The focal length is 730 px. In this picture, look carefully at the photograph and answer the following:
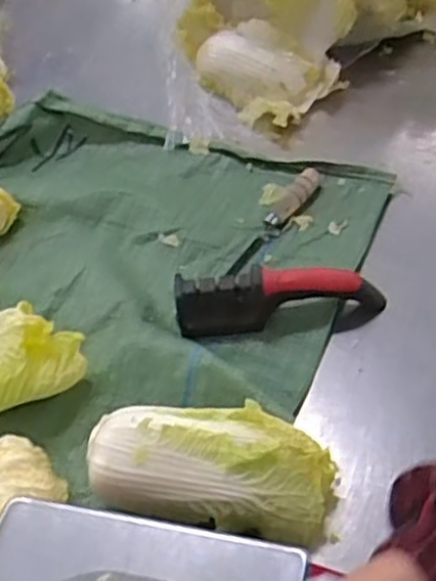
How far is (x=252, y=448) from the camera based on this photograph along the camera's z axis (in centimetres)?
57.4

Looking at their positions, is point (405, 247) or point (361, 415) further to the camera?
point (405, 247)

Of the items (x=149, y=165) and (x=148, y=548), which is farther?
(x=149, y=165)

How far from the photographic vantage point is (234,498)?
0.569m

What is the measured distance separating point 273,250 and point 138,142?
261 millimetres

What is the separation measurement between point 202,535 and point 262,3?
74.1 centimetres

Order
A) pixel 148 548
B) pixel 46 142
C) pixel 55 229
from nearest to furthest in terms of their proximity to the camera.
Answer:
pixel 148 548
pixel 55 229
pixel 46 142

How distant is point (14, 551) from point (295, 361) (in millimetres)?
308

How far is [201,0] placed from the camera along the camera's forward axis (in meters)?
1.013

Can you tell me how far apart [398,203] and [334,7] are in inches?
11.99

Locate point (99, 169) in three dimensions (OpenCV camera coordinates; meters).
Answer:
(-0.145, -0.150, 0.915)

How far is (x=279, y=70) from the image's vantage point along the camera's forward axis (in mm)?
961

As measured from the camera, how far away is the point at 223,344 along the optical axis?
0.726 m

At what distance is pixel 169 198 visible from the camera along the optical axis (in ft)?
2.828

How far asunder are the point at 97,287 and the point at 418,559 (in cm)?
51.7

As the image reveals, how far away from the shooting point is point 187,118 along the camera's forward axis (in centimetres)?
94.6

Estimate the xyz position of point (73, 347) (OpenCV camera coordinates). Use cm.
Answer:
(-13.1, 5.2, 67.7)

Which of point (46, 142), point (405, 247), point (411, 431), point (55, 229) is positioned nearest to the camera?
point (411, 431)

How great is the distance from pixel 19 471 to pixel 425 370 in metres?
0.386

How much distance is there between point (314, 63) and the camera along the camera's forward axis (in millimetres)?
968

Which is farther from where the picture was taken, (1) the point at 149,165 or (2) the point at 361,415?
(1) the point at 149,165

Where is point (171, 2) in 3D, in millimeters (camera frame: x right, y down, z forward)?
(-68, -428, 1092)

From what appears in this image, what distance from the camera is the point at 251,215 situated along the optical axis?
84.5 centimetres
